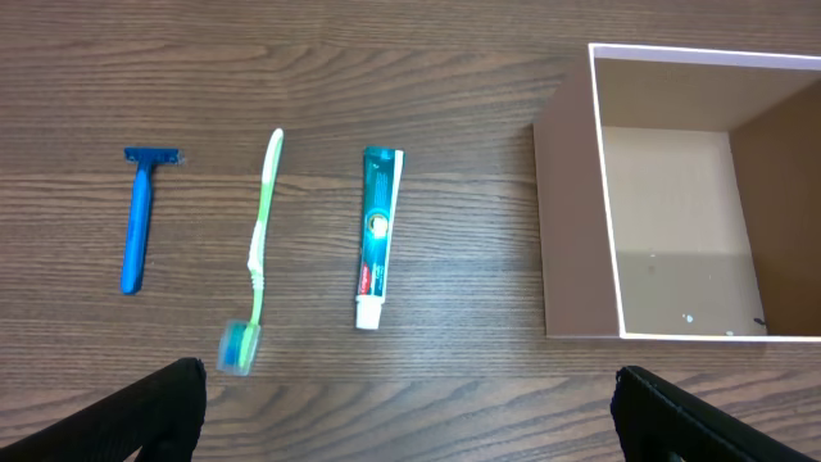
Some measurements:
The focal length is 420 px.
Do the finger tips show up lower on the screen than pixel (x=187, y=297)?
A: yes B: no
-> A
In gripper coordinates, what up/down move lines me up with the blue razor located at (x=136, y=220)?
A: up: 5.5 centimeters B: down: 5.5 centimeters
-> B
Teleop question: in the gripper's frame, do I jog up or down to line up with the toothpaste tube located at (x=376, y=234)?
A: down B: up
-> A
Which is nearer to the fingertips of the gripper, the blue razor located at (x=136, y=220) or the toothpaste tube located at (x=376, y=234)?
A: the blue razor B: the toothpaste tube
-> B
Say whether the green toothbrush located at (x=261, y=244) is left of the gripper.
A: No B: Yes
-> B
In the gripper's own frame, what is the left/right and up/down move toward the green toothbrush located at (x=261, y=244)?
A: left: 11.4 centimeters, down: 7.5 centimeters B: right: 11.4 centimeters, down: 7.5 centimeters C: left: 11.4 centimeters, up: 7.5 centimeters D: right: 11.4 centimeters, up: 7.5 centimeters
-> A
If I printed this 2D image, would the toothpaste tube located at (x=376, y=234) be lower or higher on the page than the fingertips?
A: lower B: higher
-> B
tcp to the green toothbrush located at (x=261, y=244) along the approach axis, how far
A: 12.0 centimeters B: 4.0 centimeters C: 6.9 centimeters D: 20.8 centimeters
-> D
